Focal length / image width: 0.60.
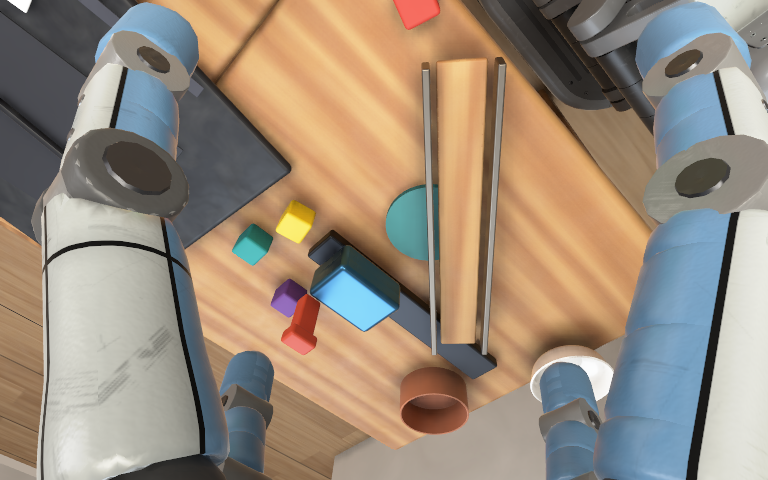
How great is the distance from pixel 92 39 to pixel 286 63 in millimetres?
192

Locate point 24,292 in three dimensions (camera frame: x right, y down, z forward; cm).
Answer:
(-134.7, 19.7, 175.3)

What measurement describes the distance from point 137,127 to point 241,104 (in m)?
0.482

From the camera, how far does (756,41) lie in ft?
1.127

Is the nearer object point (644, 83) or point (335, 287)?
point (644, 83)

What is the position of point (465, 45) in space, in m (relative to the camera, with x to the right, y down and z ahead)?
(0.081, -0.194, 0.467)

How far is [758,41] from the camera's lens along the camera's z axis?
1.122 feet

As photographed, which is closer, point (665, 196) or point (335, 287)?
point (665, 196)

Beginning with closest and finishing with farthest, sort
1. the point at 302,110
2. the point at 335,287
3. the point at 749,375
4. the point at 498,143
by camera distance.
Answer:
the point at 749,375 → the point at 498,143 → the point at 302,110 → the point at 335,287

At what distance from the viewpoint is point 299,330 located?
52.8 centimetres

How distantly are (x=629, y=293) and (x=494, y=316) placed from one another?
18.4 centimetres

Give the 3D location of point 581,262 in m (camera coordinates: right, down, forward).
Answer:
(0.259, 0.030, 0.615)

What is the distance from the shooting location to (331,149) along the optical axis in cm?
54.0

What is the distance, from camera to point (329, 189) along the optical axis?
1.874 ft

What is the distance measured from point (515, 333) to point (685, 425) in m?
0.687

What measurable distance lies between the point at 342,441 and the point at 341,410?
1.538 meters

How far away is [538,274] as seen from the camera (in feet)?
2.068

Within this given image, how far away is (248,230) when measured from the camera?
59.1 centimetres

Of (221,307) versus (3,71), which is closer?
(3,71)

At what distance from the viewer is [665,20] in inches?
3.39

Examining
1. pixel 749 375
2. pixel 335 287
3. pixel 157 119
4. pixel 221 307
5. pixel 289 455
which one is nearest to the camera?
pixel 749 375

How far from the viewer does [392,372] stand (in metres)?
0.765

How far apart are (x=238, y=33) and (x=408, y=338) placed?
1.547ft
